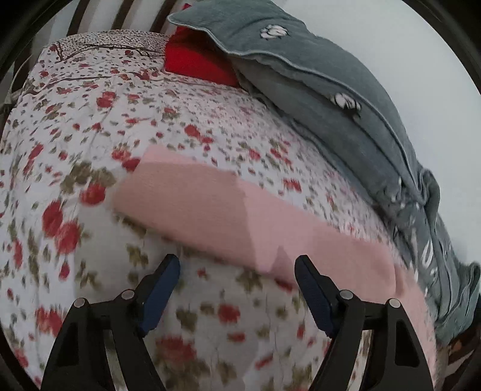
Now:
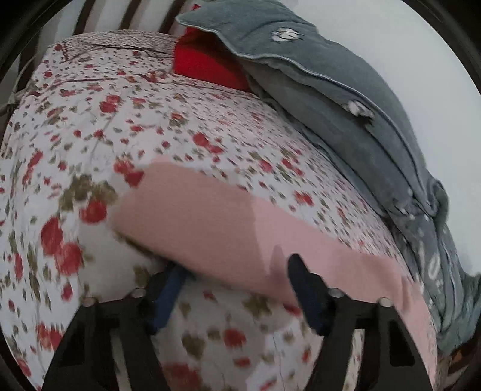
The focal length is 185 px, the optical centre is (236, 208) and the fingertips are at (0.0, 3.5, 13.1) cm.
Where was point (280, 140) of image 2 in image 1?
[269, 132]
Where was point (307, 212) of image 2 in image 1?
[296, 197]
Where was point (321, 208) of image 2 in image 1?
[310, 194]
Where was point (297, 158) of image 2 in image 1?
[285, 149]
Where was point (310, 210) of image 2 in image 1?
[299, 196]
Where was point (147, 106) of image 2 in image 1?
[141, 102]
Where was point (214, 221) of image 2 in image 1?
[206, 200]
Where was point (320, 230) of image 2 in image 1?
[308, 214]
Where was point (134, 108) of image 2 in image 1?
[129, 103]
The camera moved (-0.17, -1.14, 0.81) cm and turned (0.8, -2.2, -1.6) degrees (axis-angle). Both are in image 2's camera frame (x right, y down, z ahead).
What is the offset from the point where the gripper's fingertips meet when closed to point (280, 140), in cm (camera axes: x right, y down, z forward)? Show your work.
In image 1: (269, 132)
Lens distortion: small
Without the rotation = (269, 132) rotated by (-0.8, 2.2, 1.6) degrees = (278, 135)
Shift in y = 135 - 140 = -5 px, too small to triangulate
Depth ≈ 29.7 cm
Right of the camera ≈ 7.4 cm
Down from the camera ≈ -11.7 cm
Offset = (right, down, depth) - fingertips = (7.4, -11.7, 29.7) - (0.0, 3.5, 13.1) = (7.4, -15.2, 16.6) cm
If I closed now, would that point be between the fingertips? no
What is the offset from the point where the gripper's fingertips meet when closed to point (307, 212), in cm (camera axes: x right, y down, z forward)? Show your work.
In image 1: (296, 197)
Lens distortion: small
Without the rotation = (296, 197) rotated by (-0.8, 2.2, 1.6) degrees = (304, 201)
Shift in y = 201 - 212 = -11 px
Pixels from centre = 201 - 208 = -7 px
Depth = (focal length * move down - pixels from centre * move ahead) / shift = (185 * (-1.14) - (-7) * 0.81) / (-11) = (-210.9 - (-5.67)) / (-11) = -205.23 / (-11) = 18.7 cm
Right of the camera ≈ 7.5 cm
Down from the camera ≈ 0.5 cm
Offset = (right, down, depth) - fingertips = (7.5, 0.5, 18.7) - (0.0, 3.5, 13.1) = (7.5, -3.0, 5.6) cm
If I closed now, would that point be between the fingertips? no
